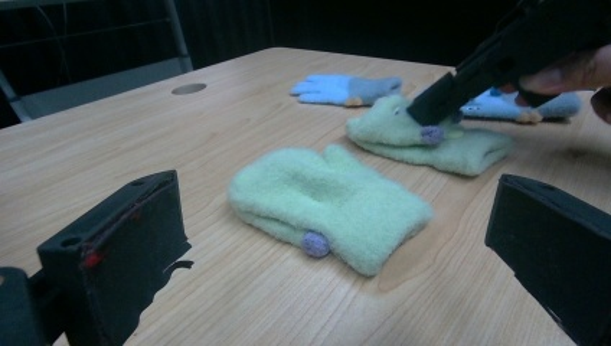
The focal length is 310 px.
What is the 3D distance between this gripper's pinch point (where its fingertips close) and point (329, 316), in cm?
6.4

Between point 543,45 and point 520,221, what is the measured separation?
147mm

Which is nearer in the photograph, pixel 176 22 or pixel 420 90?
pixel 420 90

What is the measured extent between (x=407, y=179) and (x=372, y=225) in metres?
0.076

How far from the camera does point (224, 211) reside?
0.692 feet

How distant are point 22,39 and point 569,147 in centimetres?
185.3

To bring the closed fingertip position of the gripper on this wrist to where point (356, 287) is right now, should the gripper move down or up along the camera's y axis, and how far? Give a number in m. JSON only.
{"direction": "down", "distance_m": 0.049}

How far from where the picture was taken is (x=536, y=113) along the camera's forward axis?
277 millimetres

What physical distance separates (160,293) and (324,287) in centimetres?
8.4

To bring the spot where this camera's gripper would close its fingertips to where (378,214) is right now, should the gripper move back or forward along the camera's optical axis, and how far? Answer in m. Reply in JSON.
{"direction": "forward", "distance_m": 0.056}

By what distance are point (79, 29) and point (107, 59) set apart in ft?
0.510

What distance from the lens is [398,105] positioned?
0.256 m

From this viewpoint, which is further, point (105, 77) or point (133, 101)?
point (105, 77)

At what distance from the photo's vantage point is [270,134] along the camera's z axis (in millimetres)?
304

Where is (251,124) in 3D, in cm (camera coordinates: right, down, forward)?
(-5.7, -5.1, 32.8)

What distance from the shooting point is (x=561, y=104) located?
0.907ft

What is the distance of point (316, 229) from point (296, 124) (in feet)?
0.557

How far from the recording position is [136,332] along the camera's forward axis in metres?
0.141

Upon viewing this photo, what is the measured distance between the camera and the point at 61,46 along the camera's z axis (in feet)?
4.588

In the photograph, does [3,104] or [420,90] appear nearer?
[420,90]

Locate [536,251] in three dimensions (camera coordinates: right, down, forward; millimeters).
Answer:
(56, 19, 75)

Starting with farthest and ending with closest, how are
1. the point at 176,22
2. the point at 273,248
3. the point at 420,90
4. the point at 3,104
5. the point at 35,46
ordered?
the point at 176,22, the point at 35,46, the point at 3,104, the point at 420,90, the point at 273,248

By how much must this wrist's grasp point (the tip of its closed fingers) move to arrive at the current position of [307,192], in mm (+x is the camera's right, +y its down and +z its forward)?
(-8, 4, 74)

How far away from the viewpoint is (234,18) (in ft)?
5.550

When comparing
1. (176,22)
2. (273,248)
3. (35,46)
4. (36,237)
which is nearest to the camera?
(273,248)

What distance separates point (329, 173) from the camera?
0.655 ft

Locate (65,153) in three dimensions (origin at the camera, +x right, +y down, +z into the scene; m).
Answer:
(-0.238, -0.020, 0.308)
